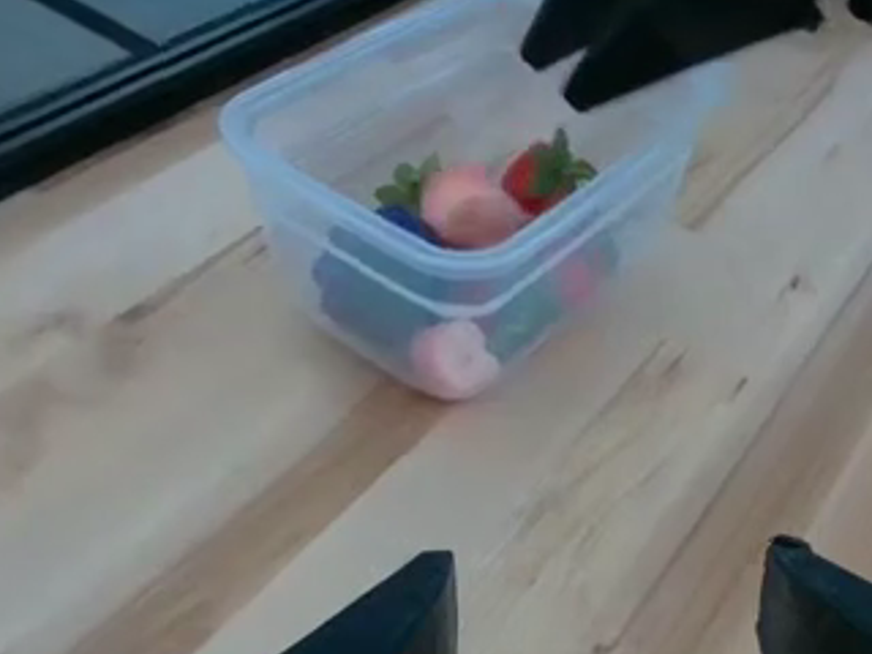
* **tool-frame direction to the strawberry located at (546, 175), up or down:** up
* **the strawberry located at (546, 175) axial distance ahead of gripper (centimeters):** 30.7
